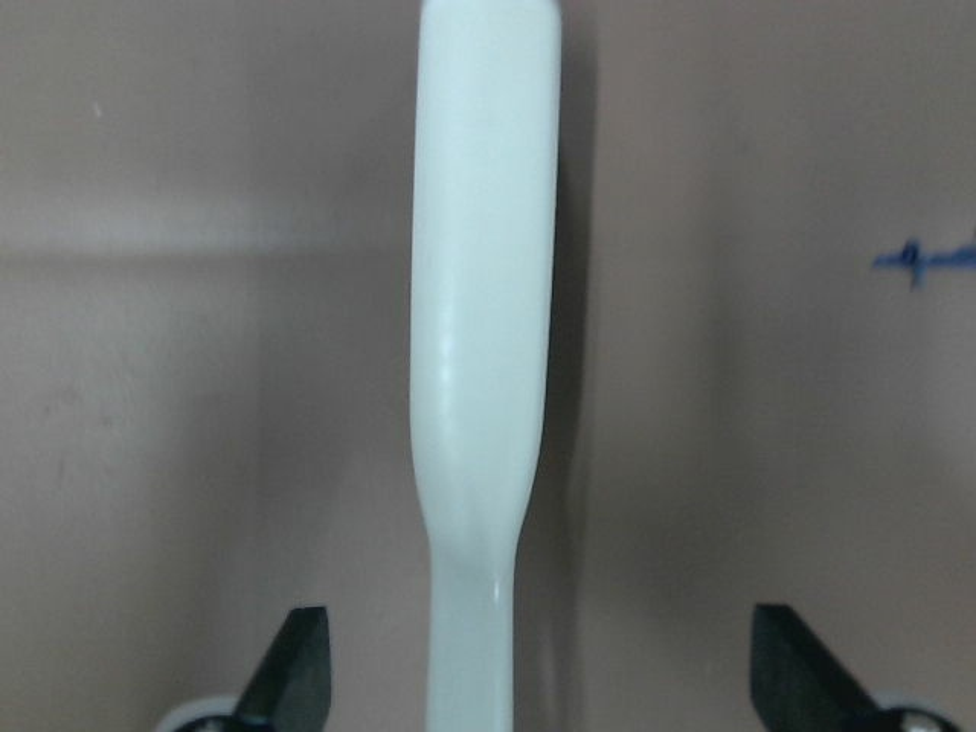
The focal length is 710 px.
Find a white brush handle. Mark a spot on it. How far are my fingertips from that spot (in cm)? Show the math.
Where the fingertips would meet: at (546, 622), depth ≈ 16.0 cm
White brush handle: at (479, 307), depth ≈ 18.1 cm
Ahead = object depth − fingertip depth = 18.1 − 16.0 = 2.1 cm
Right of the fingertips ≈ -1.6 cm
Down from the fingertips ≈ -7.3 cm
Straight-line distance = √(ahead² + right² + down²) = √(2.1² + (-1.6)² + (-7.3)²) = 7.8 cm
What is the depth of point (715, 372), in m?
0.243
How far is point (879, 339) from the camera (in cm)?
24.5
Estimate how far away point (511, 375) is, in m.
0.183
